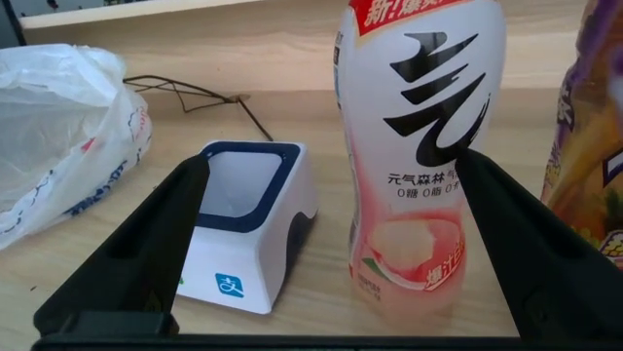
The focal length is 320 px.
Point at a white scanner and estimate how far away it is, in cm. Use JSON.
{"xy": [246, 224], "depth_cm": 18.6}
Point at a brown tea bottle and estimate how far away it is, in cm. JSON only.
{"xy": [589, 127], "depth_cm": 13.0}
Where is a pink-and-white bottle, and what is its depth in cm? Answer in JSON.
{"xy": [417, 146], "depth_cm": 11.7}
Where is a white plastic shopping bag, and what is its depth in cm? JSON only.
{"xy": [62, 127], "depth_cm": 47.2}
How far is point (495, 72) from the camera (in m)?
0.107
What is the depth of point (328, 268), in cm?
22.8
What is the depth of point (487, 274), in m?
0.209
